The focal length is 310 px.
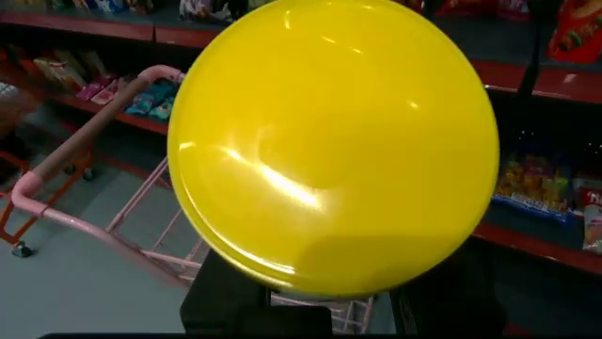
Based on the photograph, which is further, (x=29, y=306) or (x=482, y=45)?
(x=29, y=306)

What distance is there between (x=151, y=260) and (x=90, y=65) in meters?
1.614

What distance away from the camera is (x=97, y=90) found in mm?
1567

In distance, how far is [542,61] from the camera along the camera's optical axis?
472 millimetres

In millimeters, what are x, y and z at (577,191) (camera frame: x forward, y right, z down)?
(745, 665, 35)

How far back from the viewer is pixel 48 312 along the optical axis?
4.812 ft

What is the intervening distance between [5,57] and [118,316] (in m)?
1.672

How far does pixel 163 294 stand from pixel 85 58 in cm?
135.1

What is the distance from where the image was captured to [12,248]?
1714 mm

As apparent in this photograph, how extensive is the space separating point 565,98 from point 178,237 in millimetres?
1539

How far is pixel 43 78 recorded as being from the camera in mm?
1772

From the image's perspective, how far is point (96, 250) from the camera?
5.416ft

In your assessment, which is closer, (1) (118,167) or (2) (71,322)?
(2) (71,322)

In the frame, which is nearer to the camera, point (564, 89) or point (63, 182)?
point (564, 89)

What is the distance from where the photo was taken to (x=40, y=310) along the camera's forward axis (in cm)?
148.4

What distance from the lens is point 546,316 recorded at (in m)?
0.965

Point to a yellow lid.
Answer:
[334, 141]

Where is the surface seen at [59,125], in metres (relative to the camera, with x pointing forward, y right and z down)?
(2.248, -1.817, -0.382)
